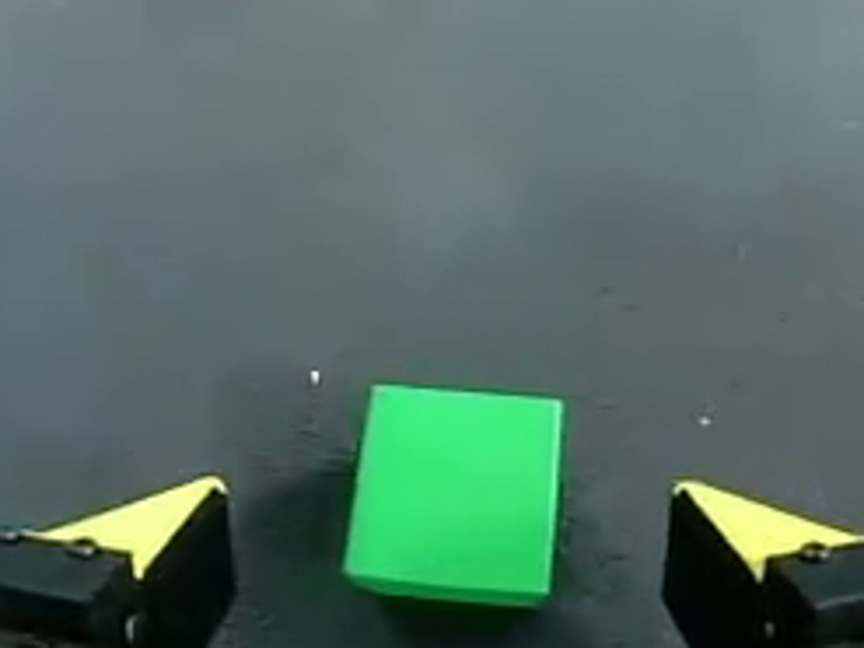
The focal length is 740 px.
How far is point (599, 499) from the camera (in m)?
0.129
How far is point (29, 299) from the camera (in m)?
0.156
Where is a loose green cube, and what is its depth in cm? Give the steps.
Pixel: (456, 492)
Edges: (354, 487), (560, 506)
Size in pixels = √((560 − 354)² + (506 − 487)²) = 207 px
Physical size ≈ 3.0 cm
Distance from the camera = focal length × physical size ÷ size in pixels = 740 × 3.0 ÷ 207 = 10.7 cm
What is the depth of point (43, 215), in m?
0.170
